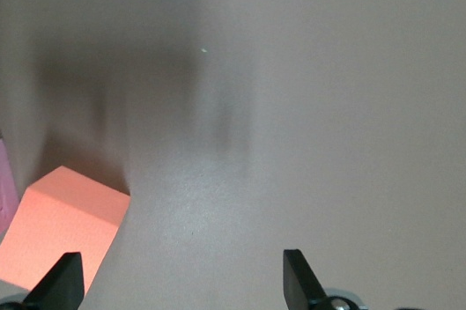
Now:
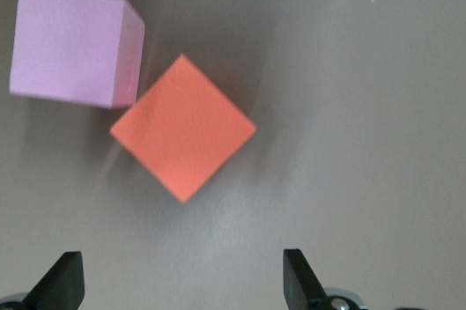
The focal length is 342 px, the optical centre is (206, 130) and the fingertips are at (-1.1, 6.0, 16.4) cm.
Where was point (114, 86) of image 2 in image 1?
out of view
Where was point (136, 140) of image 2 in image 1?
[12, 272]
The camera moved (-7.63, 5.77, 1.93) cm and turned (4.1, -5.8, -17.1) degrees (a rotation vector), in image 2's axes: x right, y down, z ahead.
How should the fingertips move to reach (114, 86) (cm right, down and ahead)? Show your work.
Same point in image 1: out of view, so can't triangulate
Depth by eye: about 19.7 cm
Right of the camera = (x - centre x) * depth / focal length = (114 - 206) * 19.7 / 342 = -5.3 cm
Down from the camera = (y - centre y) * depth / focal length = (86 - 130) * 19.7 / 342 = -2.5 cm
From the fingertips = (right, down, depth) - fingertips = (-5.3, -2.5, 19.7) - (-1.1, 6.0, 16.4) = (-4.2, -8.5, 3.3) cm
Would closing now pinch that exact spot? no
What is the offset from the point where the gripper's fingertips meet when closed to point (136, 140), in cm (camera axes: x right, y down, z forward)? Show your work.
Same point in image 1: (12, 272)
Lens distortion: small
Corrected for the turn = (12, 272) rotated by (-4.1, 5.8, 17.1) degrees = (16, 235)
Shift in x = 16 - 136 = -120 px
Pixels from centre = 16 - 206 = -190 px
Depth = (focal length * move right - pixels from centre * move ahead) / shift = (342 * (-7.63) - (-190) * 1.93) / (-120) = (-2609.46 - (-366.7)) / (-120) = -2242.76 / (-120) = 18.7 cm
Right of the camera = (x - centre x) * depth / focal length = (136 - 206) * 18.7 / 342 = -3.8 cm
Down from the camera = (y - centre y) * depth / focal length = (140 - 130) * 18.7 / 342 = 0.5 cm
From the fingertips = (right, down, depth) - fingertips = (-3.8, 0.5, 18.7) - (-1.1, 6.0, 16.4) = (-2.7, -5.5, 2.3) cm
Would closing now pinch that exact spot? no
